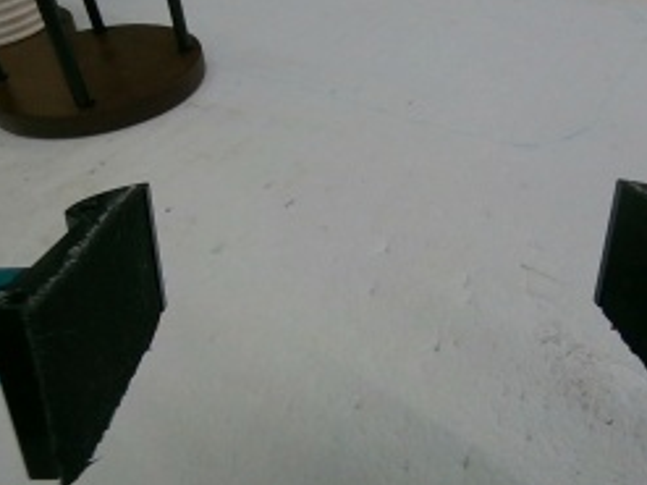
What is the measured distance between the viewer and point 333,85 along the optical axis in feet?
0.908

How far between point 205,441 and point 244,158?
12.5 centimetres

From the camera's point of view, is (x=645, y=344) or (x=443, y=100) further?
(x=443, y=100)

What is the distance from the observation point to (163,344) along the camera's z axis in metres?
0.162

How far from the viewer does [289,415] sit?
0.142 m

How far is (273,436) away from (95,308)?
0.070 m

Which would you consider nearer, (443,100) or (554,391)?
(554,391)

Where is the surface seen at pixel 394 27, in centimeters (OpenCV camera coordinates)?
(4.1, -12.4, 32.7)

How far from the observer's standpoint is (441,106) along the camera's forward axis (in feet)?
0.834

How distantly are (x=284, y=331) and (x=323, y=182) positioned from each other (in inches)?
2.87

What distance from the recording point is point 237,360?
156mm

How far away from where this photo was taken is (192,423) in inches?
5.61

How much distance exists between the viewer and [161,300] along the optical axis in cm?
11.3

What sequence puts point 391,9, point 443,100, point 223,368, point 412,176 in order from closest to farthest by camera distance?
1. point 223,368
2. point 412,176
3. point 443,100
4. point 391,9

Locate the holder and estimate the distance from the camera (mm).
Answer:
(106,77), 273 mm

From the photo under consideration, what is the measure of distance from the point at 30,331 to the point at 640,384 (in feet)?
0.457

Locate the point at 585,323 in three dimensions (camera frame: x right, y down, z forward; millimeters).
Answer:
(73, 23, 157)

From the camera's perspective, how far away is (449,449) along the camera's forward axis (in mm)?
133
